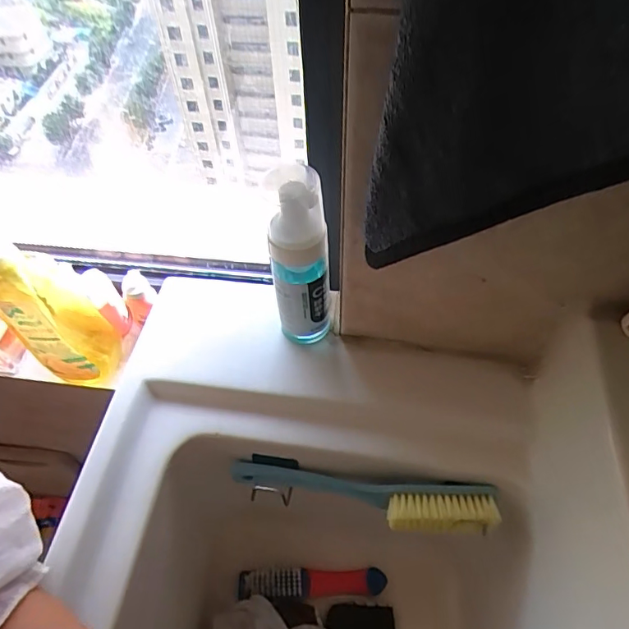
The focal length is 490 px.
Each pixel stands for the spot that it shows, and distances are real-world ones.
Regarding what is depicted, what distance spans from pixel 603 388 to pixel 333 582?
34.6 centimetres

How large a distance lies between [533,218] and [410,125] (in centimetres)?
11.4

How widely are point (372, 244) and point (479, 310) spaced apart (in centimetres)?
14.2

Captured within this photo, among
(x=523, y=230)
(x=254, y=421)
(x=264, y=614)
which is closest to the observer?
(x=523, y=230)

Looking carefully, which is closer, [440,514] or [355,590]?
[440,514]

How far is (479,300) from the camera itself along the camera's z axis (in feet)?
1.290

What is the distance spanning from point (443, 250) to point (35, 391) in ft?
1.980

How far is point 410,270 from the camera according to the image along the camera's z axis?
367 millimetres

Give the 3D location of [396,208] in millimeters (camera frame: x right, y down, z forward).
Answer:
(45, -58, 269)

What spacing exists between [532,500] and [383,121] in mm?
326

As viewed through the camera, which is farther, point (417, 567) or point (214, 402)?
point (417, 567)

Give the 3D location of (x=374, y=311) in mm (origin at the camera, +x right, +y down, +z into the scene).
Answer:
(51, -2, 425)

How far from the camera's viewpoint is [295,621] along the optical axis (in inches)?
19.49

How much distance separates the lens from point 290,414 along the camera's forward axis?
432mm

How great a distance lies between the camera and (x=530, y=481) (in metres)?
0.400

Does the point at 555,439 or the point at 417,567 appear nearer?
the point at 555,439

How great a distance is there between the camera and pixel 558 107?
199 mm

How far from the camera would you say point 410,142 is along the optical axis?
24.3cm

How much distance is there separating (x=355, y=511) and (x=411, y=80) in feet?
1.462

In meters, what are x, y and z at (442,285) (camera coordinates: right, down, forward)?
(0.099, -0.023, 0.381)

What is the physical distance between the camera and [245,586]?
50.6cm

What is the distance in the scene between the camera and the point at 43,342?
55.8 centimetres

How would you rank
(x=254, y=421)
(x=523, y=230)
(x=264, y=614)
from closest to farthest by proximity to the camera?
(x=523, y=230) → (x=254, y=421) → (x=264, y=614)
